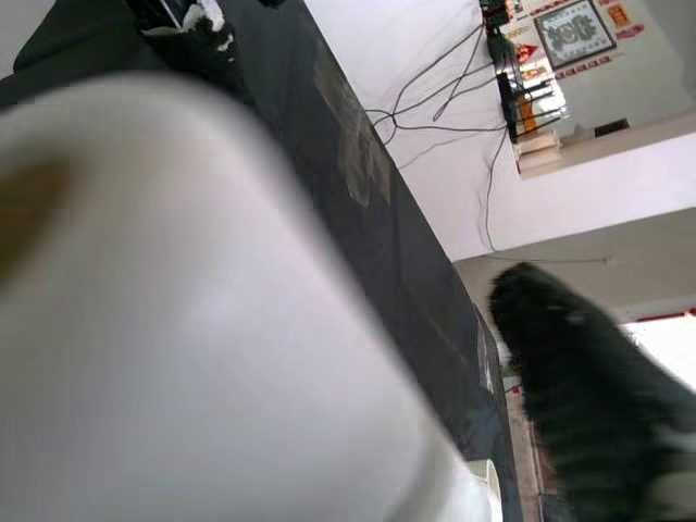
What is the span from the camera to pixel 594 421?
0.229 ft

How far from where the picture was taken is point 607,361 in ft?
0.232

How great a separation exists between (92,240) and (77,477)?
54mm

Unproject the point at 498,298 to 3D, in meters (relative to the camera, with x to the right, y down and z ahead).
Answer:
(0.031, 0.008, 0.092)

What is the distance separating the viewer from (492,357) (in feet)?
2.415

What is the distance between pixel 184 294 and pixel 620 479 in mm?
103

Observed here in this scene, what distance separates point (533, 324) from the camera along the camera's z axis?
81mm

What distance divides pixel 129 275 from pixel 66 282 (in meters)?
0.013

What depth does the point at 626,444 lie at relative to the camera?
0.067 m

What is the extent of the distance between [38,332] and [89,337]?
0.034ft

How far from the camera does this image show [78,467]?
97 mm

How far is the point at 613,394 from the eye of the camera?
0.069 metres

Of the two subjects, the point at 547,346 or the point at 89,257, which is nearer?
the point at 547,346

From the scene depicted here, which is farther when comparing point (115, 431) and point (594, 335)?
point (115, 431)

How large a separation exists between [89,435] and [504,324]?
0.093 metres

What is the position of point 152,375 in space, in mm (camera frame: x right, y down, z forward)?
(-48, 28, 107)

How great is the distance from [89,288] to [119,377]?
22mm

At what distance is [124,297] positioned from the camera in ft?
0.351

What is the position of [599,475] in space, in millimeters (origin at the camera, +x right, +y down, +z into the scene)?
(39, 33, 68)

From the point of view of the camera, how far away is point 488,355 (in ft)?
2.349
